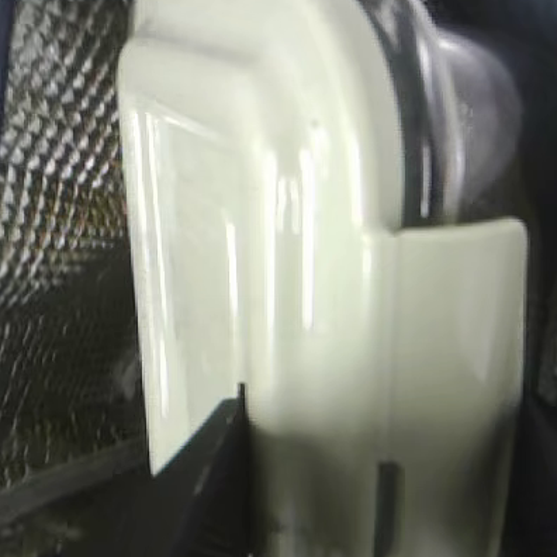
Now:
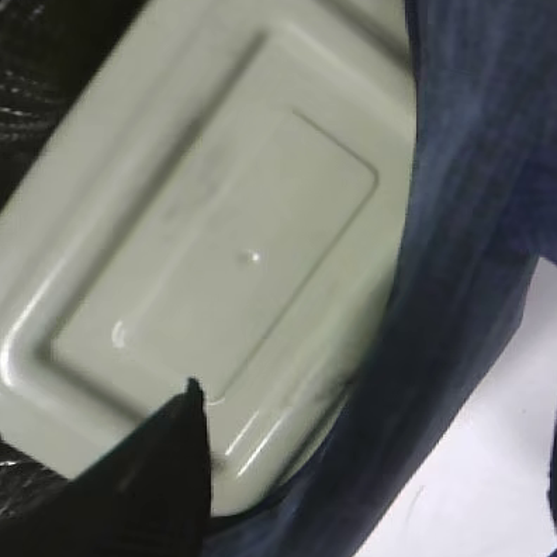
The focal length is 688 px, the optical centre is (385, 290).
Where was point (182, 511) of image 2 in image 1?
on the gripper
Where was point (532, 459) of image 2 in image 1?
out of view
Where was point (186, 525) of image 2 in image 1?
on the gripper
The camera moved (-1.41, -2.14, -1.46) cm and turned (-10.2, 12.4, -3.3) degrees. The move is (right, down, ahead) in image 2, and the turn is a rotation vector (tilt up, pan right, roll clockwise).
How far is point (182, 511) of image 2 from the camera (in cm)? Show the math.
In image 1: it moves with the camera, so can't triangulate
Estimated depth ~ 10.5 cm
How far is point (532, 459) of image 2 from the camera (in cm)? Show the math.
In image 1: out of view, so can't triangulate
Estimated depth ~ 25.5 cm
